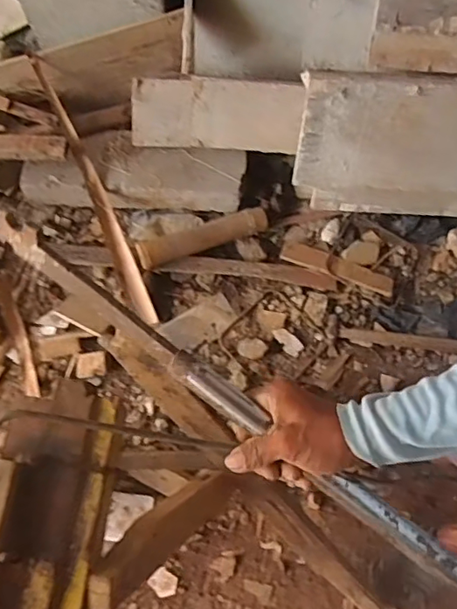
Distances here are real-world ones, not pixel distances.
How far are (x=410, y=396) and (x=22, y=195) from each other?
1.376m

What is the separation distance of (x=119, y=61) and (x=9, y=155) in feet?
1.253

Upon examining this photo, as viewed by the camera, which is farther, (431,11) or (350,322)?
(350,322)

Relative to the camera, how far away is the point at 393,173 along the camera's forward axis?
1343 mm

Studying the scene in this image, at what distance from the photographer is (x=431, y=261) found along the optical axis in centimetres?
149.1

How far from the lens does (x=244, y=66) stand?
1429 millimetres

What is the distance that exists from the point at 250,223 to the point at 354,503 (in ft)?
3.438

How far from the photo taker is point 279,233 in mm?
1522

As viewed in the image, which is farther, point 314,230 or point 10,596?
point 314,230

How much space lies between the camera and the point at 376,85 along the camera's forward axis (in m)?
1.205

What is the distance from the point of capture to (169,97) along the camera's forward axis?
53.01 inches

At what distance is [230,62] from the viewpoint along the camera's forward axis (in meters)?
1.419

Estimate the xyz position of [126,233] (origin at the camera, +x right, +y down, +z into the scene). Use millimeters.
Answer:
(-283, -201, 1516)

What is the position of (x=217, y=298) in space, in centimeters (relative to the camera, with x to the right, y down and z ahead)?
(-2.9, -2.1, 145.1)

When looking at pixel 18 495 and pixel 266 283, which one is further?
pixel 266 283

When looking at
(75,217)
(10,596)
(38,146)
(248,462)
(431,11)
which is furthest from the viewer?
(75,217)

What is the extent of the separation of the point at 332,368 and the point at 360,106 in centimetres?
63.6

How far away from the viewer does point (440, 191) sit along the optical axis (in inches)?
54.29

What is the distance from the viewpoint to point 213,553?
1.272 meters

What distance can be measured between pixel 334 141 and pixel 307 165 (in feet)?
0.291

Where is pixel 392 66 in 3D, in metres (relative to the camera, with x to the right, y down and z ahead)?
(0.389, -0.565, 1.254)

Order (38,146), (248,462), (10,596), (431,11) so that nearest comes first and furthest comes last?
(248,462), (10,596), (431,11), (38,146)

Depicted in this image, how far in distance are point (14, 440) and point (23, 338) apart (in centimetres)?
90.4
